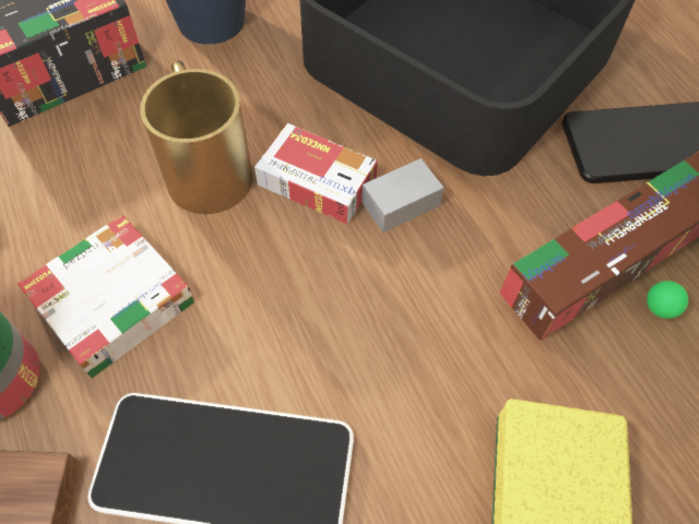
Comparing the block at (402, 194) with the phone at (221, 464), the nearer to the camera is the phone.
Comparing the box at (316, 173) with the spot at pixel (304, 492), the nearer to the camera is the spot at pixel (304, 492).
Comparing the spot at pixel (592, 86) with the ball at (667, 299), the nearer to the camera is the ball at (667, 299).
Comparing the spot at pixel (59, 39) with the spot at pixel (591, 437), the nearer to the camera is the spot at pixel (591, 437).
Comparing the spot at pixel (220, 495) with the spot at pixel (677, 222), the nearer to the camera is the spot at pixel (220, 495).
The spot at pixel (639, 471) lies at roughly 0.426 m from the camera.
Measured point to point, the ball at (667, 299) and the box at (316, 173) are 0.258 m apart.
